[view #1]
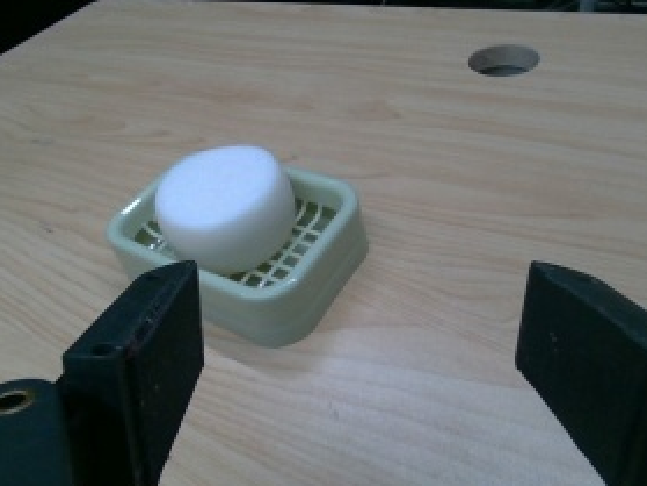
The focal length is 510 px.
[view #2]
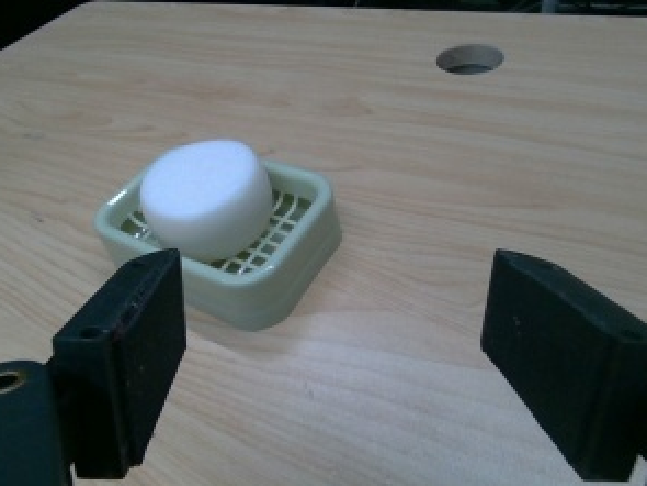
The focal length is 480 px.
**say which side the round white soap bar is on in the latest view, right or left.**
left

